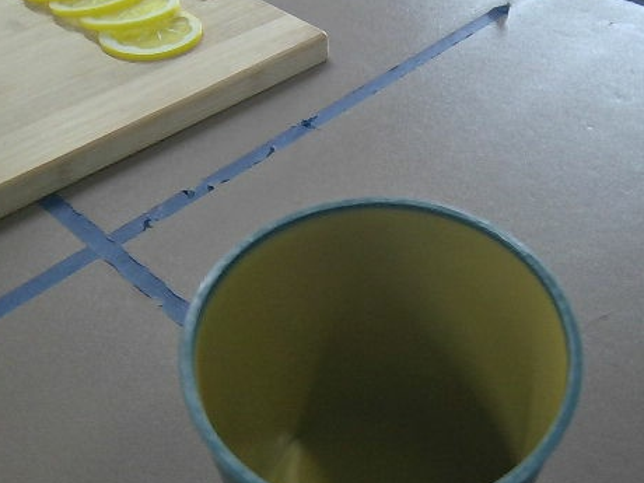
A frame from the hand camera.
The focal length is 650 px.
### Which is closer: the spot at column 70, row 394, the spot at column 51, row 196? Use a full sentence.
Of the spot at column 51, row 196 and the spot at column 70, row 394, the one nearer the lens is the spot at column 70, row 394.

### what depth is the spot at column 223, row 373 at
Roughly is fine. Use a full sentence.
Relative to the camera, the spot at column 223, row 373 sits at a depth of 16 centimetres.

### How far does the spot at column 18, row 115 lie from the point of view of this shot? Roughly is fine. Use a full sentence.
The image puts the spot at column 18, row 115 at a depth of 34 centimetres.

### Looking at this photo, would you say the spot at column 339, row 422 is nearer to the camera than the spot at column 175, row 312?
Yes.

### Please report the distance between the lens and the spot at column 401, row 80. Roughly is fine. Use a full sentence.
The spot at column 401, row 80 lies at roughly 38 centimetres from the camera.

